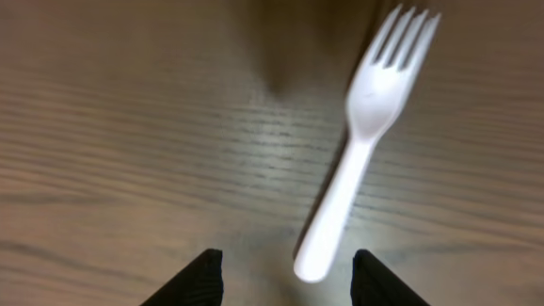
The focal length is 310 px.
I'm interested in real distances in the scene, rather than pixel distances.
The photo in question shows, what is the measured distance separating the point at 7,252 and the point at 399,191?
278 mm

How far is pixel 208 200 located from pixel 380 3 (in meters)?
0.14

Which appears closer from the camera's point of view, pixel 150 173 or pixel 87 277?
pixel 150 173

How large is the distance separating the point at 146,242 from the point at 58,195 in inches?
2.46

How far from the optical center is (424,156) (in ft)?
0.51

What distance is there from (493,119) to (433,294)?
0.12 m

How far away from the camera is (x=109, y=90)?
0.16 meters

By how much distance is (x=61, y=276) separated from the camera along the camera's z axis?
23.3 centimetres

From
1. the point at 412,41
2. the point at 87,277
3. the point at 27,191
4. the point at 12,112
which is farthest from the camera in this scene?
the point at 87,277

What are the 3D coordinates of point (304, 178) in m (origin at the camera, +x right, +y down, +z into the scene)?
(0.018, 0.014, 0.170)

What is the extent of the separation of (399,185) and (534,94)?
74mm

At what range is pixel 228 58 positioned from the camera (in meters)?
0.15

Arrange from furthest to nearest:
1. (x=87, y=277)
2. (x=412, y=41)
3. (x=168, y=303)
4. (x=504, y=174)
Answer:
(x=87, y=277), (x=504, y=174), (x=412, y=41), (x=168, y=303)

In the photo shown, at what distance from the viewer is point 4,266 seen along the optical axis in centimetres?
23.6

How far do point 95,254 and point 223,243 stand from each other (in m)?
0.10

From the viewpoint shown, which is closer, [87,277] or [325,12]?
[325,12]

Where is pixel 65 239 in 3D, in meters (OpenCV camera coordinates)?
(-0.144, 0.061, 0.215)

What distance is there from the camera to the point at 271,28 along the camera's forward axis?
0.457 feet

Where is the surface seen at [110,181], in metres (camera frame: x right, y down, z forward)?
(-0.098, 0.017, 0.188)

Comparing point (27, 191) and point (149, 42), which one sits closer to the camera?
point (149, 42)

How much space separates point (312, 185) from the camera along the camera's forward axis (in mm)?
171

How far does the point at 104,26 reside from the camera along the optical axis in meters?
0.15

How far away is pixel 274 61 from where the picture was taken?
0.477ft
